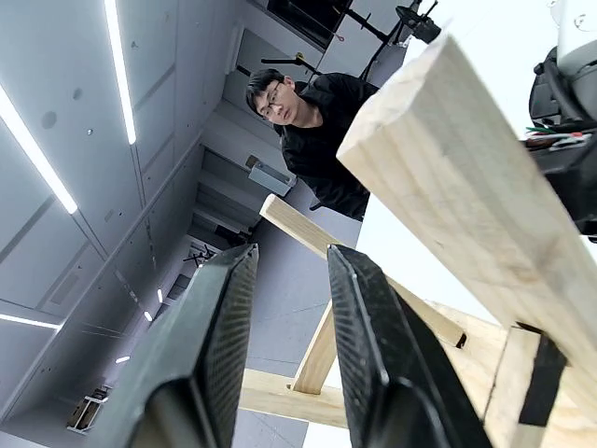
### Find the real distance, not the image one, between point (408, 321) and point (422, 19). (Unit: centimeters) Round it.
89 centimeters

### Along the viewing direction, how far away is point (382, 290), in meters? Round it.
0.07 meters

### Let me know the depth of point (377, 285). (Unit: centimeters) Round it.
7 centimeters

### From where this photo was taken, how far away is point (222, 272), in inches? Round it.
3 inches

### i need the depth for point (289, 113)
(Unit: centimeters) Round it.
101 centimeters

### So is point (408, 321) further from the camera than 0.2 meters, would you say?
Nope

